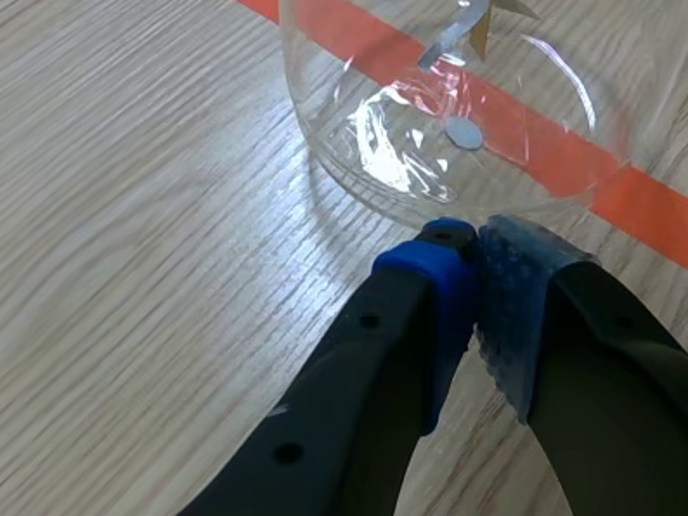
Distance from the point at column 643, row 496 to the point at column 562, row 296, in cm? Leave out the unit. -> 3
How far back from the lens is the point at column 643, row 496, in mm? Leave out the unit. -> 78
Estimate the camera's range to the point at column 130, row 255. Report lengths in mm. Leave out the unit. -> 177
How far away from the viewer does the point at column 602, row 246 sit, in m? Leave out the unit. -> 0.17
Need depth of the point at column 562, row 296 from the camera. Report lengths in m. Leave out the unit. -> 0.10
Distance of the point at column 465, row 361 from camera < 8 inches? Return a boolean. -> True
